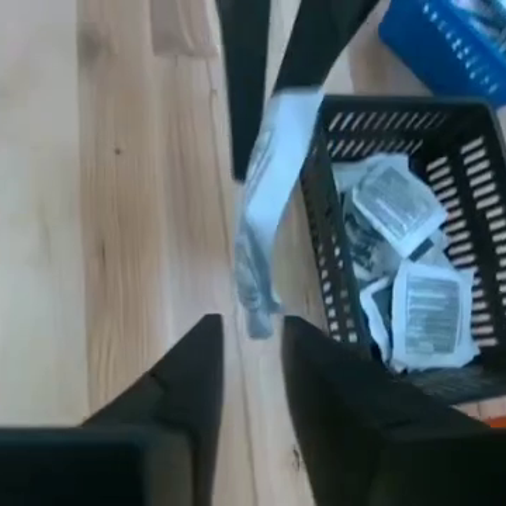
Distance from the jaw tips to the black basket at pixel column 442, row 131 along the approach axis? 17.7 centimeters ahead.
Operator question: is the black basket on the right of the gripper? yes
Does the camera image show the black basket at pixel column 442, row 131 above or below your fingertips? In the camera image, the black basket at pixel column 442, row 131 is above the fingertips.
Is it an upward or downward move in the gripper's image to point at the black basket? Nudge it up.
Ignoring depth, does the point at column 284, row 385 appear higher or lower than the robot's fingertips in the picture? In the picture, the point at column 284, row 385 appears lower than the robot's fingertips.
